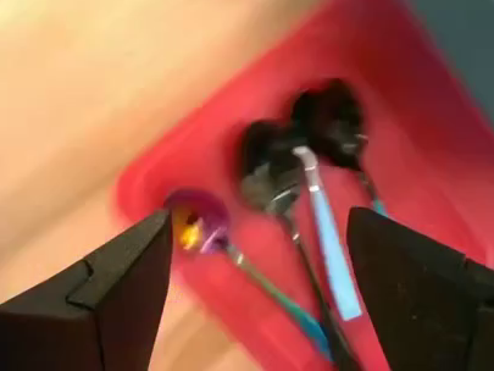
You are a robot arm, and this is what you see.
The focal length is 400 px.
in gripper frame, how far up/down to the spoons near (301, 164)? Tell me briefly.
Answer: Go 3.2 centimetres down.
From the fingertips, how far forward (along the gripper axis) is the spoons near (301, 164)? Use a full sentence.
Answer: The approach-axis offset between the TCP and the spoons near (301, 164) is 12.9 centimetres.
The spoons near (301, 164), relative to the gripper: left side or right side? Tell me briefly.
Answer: Measured against the claw, the spoons near (301, 164) lies right.
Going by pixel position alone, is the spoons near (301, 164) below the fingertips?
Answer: No.
